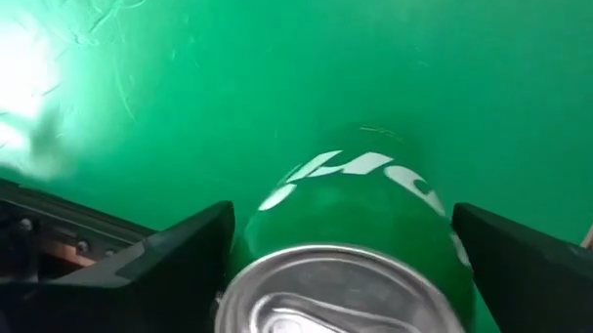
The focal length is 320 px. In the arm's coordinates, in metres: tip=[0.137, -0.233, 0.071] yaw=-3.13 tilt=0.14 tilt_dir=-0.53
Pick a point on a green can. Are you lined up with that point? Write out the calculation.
Green can: pixel (341, 192)
Going straight down, the gripper lands at: (344, 215)
Offset right in the image ≈ 0.000 m
Offset up in the image ≈ 0.022 m
Image right, in the arm's axes = (cos(yaw), sin(yaw)) = (cos(-3.13), sin(-3.13)) = (-1.000, -0.012)
Image up, in the arm's axes = (-sin(yaw), cos(yaw)) = (0.012, -1.000)
Move = offset right × image right + offset up × image up = 0.000 × (-1.000, -0.012) + 0.022 × (0.012, -1.000) = (0.000, -0.022) m
Goal = tip + move = (0.137, -0.233) + (0.000, -0.022) = (0.137, -0.255) m
Length of the move = √(0.000² + (-0.022)²) = 0.022 m
Lined up (within 0.02 m)? 0.022 ≥ 0.02, so no
